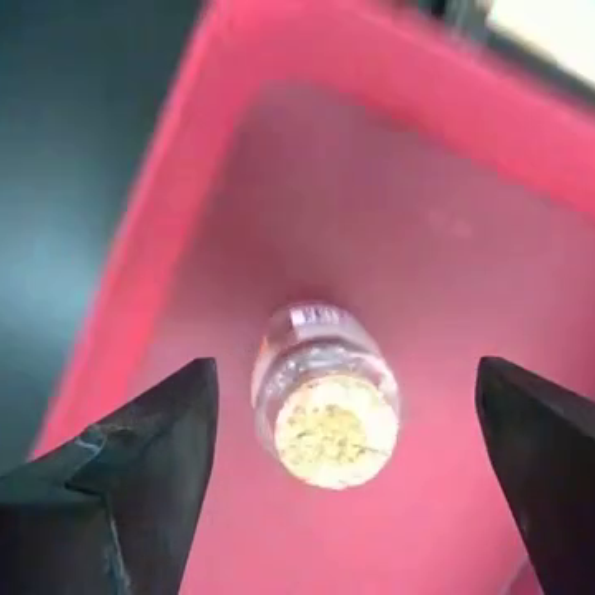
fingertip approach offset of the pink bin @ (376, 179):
89 mm
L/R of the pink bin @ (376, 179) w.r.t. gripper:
right
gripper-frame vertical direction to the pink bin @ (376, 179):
up
